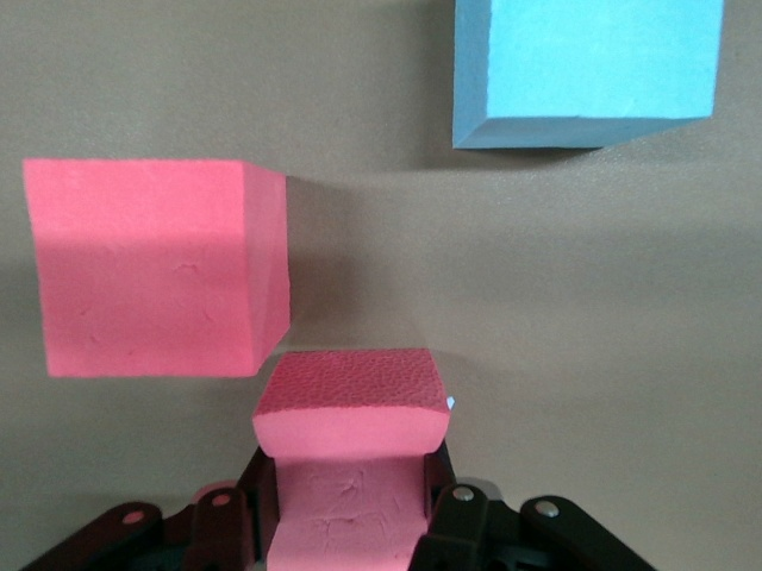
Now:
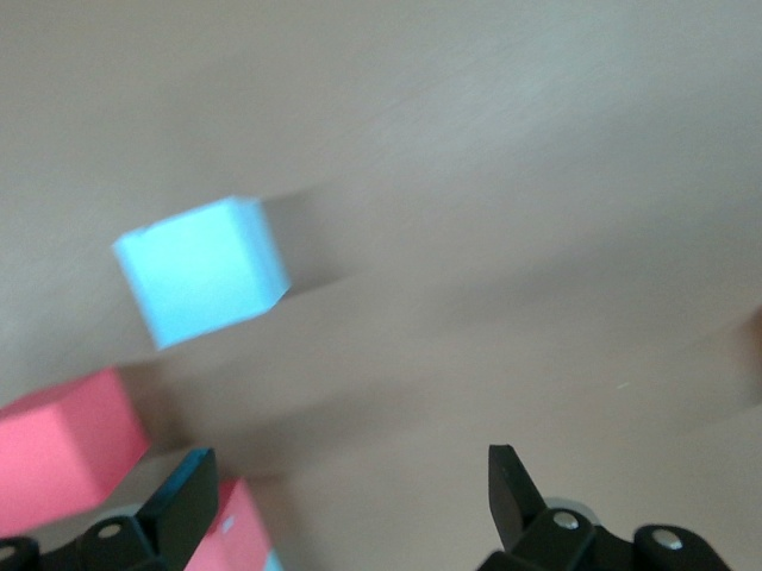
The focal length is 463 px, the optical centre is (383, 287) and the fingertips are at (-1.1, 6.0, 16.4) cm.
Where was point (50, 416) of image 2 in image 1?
[240, 171]
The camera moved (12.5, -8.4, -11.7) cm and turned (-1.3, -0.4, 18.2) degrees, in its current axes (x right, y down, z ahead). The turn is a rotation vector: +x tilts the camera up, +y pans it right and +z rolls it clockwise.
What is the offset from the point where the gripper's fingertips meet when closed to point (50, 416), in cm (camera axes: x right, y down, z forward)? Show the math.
In image 1: (240, 171)
Lens distortion: small
With the camera's turn undone = (240, 171) rotated by (1.3, 0.4, -18.2) degrees = (212, 210)
Shift in y = 210 - 416 = -206 px
Pixels from centre = 210 - 287 = -77 px
Depth = (focal length · move down - pixels from centre · move ahead) / shift = (463 · (-8.4) - (-77) · (-11.7)) / (-206) = (-3889.2 - 900.9) / (-206) = -4790.1 / (-206) = 23.3 cm
Right of the camera ≈ -17.0 cm
Down from the camera ≈ 6.6 cm
From the fingertips = (right, down, depth) - fingertips = (-17.0, 6.6, 23.3) - (-1.1, 6.0, 16.4) = (-15.9, 0.6, 6.9) cm
Is that point where the fingertips would close? no
